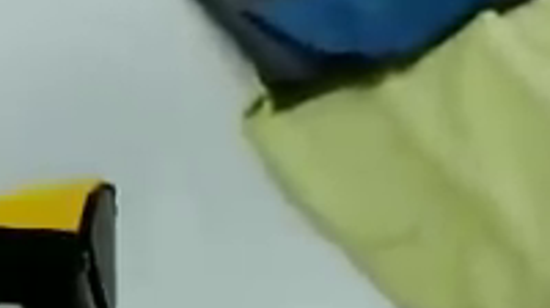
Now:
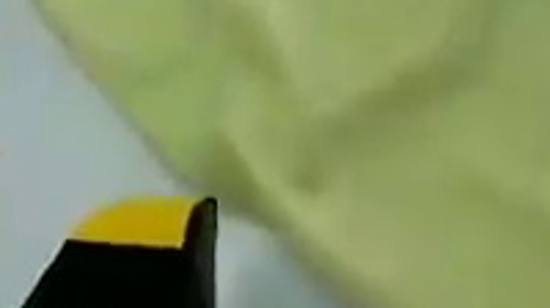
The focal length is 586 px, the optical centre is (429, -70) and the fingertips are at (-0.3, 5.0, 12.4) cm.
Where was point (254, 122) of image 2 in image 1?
[501, 293]
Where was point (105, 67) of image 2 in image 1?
[347, 233]
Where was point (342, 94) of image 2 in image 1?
out of view
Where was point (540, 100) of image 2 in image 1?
out of view
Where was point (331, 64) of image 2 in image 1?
out of view
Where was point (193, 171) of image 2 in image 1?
out of view
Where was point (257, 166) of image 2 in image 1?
out of view
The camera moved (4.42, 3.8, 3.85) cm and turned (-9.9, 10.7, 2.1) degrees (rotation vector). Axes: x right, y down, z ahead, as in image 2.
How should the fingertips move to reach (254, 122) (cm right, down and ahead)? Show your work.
In image 1: (501, 293)
Lens distortion: too large to triangulate
Depth ≈ 16.1 cm
Right of the camera ≈ -5.2 cm
Down from the camera ≈ 5.7 cm
Offset = (right, down, depth) - fingertips = (-5.2, 5.7, 16.1) - (-0.3, 5.0, 12.4) = (-4.9, 0.7, 3.7) cm
Between the fingers? no
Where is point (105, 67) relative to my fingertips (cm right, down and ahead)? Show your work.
In image 1: (347, 233)
Lens distortion: too large to triangulate
Depth ≈ 17.2 cm
Right of the camera ≈ -10.9 cm
Down from the camera ≈ 4.6 cm
Offset = (right, down, depth) - fingertips = (-10.9, 4.6, 17.2) - (-0.3, 5.0, 12.4) = (-10.6, -0.4, 4.8) cm
Between the fingers? no
